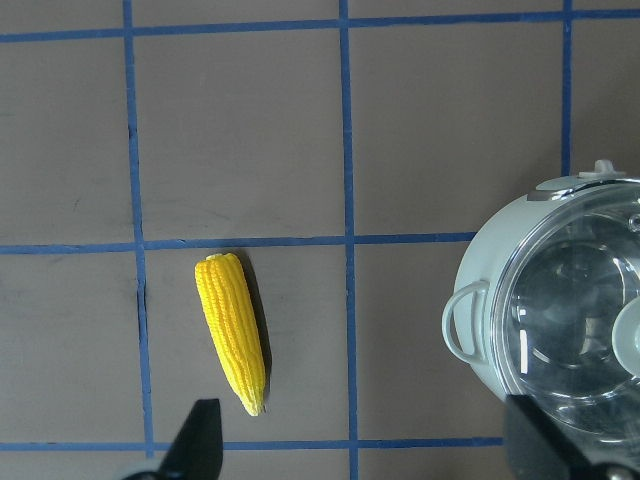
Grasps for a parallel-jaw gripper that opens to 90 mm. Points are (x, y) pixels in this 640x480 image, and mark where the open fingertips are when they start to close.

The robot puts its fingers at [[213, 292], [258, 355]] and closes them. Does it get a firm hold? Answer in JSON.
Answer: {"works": false, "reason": "too_narrow"}

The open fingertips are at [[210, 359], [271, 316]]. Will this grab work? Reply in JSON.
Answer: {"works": true}

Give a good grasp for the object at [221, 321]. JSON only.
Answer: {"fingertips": [[209, 339], [267, 325]]}

